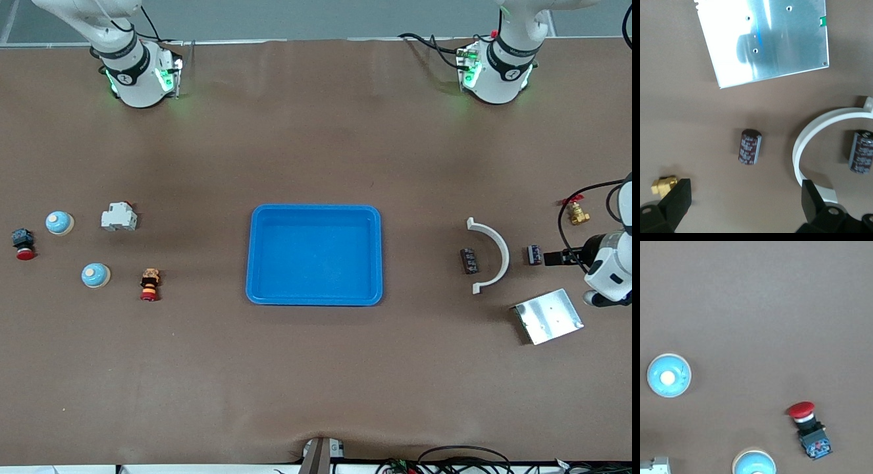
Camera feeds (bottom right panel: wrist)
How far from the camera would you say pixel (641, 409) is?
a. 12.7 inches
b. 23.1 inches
b.
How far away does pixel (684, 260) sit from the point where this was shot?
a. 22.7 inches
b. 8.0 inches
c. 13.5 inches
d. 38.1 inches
a.
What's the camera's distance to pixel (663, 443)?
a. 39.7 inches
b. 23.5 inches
b.
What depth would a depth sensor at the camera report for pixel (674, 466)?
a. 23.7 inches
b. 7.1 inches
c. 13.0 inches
a.
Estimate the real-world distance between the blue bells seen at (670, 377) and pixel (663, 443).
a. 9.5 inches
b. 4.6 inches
b.
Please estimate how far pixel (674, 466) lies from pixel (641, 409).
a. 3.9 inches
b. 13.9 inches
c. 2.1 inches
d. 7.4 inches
a.
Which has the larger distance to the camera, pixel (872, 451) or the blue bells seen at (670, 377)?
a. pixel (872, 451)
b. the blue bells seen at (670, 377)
a.
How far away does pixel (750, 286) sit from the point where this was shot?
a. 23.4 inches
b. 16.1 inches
a.
